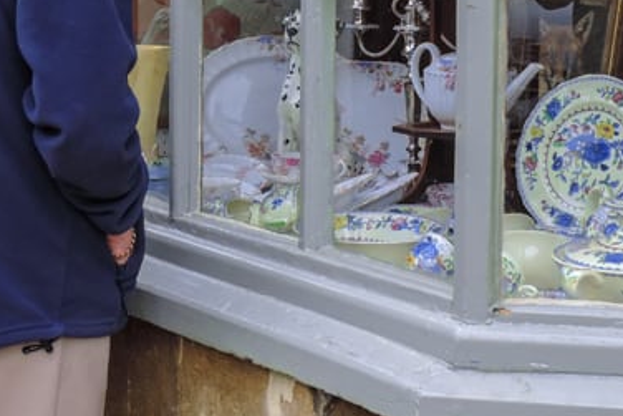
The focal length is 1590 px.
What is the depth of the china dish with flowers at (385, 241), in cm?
258.4
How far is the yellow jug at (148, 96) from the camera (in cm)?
305.7
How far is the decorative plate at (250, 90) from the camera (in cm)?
289.1
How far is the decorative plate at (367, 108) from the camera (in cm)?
263.3
